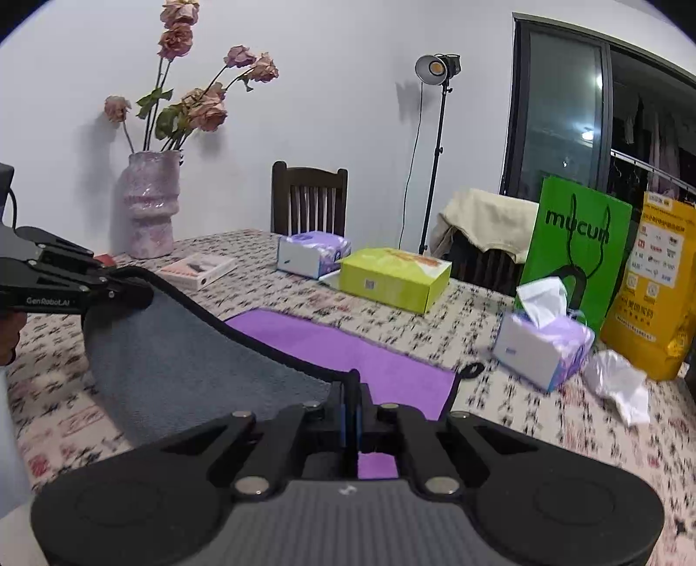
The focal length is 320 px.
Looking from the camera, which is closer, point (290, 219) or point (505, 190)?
point (290, 219)

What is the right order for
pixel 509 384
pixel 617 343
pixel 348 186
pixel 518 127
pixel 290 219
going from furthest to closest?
pixel 518 127 > pixel 348 186 > pixel 290 219 > pixel 617 343 > pixel 509 384

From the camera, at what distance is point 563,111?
54.88 inches

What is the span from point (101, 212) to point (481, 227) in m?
1.36

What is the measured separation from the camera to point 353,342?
0.38m

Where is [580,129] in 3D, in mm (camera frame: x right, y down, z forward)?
(1444, -1143, 1380)

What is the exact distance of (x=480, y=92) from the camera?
4.898 ft

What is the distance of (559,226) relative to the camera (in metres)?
0.45

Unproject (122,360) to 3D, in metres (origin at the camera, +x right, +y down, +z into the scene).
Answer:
(-0.188, 0.039, 0.217)

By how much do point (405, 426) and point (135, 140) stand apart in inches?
32.84

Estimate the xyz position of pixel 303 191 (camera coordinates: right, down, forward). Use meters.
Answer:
(-0.169, -0.450, 1.132)

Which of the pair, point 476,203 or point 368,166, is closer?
point 476,203

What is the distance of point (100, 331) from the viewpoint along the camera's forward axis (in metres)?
0.22

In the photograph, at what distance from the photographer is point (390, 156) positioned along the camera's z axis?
1628 mm

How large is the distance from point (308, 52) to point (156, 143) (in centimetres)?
72.6

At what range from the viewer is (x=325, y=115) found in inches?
43.86

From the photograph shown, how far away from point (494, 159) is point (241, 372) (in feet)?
6.48

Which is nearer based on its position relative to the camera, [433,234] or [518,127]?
[433,234]

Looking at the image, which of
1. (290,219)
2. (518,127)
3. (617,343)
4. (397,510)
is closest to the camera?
(397,510)

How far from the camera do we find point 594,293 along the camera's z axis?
0.44 m

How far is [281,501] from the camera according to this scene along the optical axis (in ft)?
0.17

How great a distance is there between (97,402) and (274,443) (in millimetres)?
266

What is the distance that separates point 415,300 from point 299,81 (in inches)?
37.63
